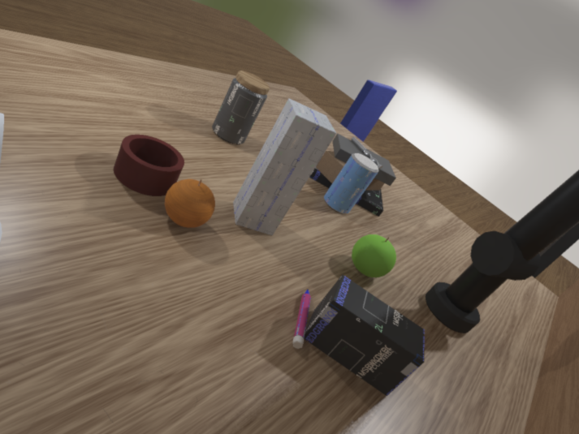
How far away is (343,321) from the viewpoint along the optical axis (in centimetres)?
51.1

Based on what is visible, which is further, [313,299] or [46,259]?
[313,299]

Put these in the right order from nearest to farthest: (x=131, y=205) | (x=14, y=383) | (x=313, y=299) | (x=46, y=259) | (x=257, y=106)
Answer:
(x=14, y=383), (x=46, y=259), (x=131, y=205), (x=313, y=299), (x=257, y=106)

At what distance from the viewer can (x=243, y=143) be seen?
3.027 feet

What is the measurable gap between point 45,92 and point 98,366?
0.537m

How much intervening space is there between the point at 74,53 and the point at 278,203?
1.963 feet

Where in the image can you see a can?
(351, 183)

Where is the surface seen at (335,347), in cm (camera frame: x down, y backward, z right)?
(16.8, -52.9, 6.0)

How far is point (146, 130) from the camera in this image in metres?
0.765

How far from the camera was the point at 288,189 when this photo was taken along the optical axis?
2.113ft

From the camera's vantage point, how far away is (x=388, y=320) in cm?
52.9

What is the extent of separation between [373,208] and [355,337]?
51.5cm

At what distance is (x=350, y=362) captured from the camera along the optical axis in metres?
0.531

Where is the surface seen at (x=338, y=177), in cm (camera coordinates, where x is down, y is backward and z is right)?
(-8.5, -88.2, 10.5)

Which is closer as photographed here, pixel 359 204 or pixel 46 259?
pixel 46 259

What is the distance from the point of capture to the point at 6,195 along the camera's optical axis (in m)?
0.477

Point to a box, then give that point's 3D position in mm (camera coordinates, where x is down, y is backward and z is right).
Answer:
[366,336], at (147, -509, 95)

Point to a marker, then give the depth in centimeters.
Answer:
[301,320], 54.7 centimeters

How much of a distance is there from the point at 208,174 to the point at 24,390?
18.84 inches

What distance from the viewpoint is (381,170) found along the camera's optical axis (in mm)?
967
